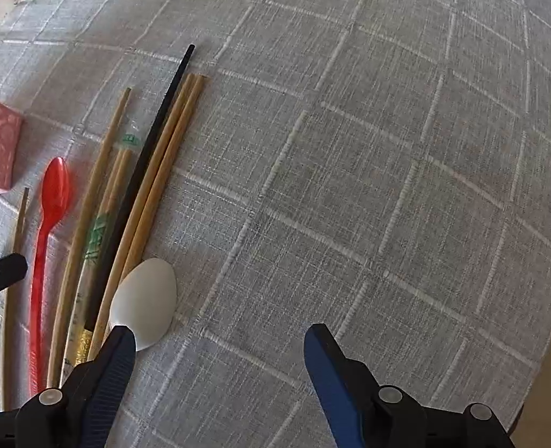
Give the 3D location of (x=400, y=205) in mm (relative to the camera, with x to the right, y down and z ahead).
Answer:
(70, -11, 174)

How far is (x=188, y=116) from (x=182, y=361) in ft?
0.474

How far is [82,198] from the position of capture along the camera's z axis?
18.9cm

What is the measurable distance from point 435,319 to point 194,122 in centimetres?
18.0

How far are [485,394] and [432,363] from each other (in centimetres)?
4.8

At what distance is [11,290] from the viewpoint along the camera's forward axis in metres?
0.178

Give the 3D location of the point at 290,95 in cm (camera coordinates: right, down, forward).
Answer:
(1.1, -7.7, 18.9)

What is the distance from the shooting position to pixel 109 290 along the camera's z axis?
0.171 metres

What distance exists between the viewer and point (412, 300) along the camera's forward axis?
164mm

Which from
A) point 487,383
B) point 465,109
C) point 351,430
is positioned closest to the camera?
point 351,430

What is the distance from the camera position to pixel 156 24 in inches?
8.26

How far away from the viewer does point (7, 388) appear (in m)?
0.166

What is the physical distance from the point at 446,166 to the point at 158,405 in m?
0.218

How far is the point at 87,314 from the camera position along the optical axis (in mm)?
171

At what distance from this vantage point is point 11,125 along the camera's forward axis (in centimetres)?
19.2

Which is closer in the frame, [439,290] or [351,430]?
[351,430]

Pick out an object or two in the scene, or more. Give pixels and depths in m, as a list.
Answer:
- white spoon (143, 298): 0.167 m

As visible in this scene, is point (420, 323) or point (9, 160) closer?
point (420, 323)
